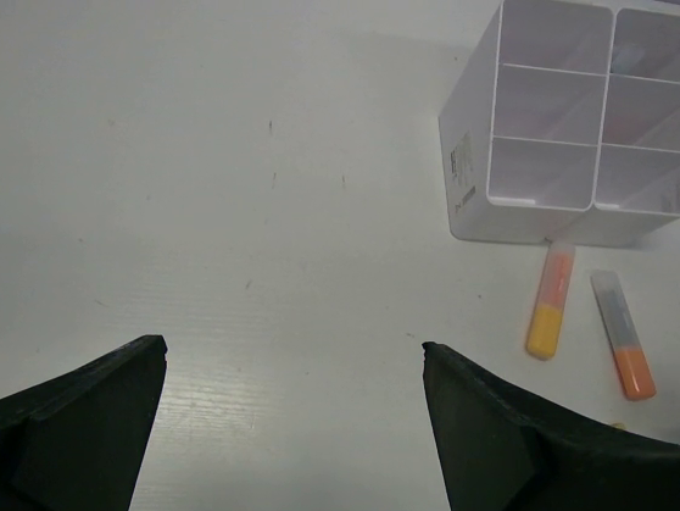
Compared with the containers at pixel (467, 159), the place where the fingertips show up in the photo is lower.
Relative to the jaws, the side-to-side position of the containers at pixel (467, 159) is 0.137 m to the right.
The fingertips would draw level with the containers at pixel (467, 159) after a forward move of 0.268 m.
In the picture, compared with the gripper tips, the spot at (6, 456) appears lower.
